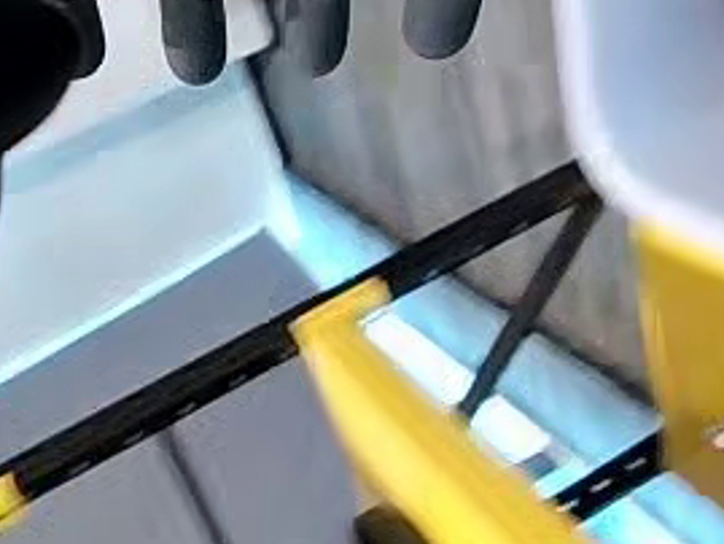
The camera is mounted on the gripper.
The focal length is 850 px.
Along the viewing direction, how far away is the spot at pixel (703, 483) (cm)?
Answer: 105.8 cm
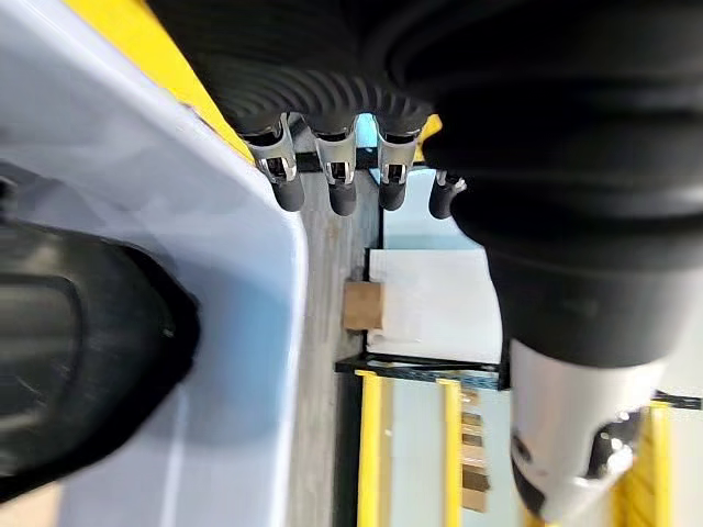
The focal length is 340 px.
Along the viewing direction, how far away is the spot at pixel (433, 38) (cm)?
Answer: 5.1 cm
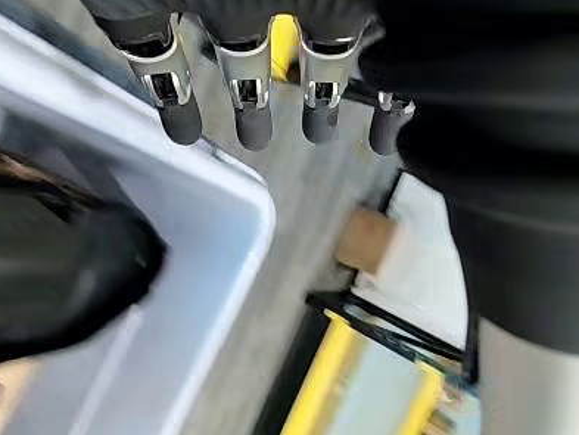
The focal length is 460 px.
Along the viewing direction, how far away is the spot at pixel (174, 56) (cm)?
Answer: 13.3 cm
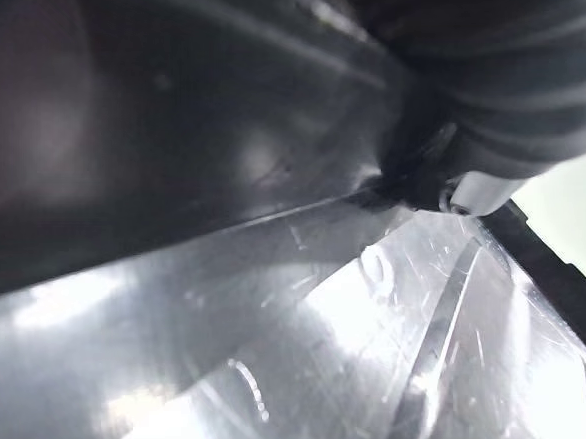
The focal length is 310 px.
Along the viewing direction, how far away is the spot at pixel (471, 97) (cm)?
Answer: 6.4 cm
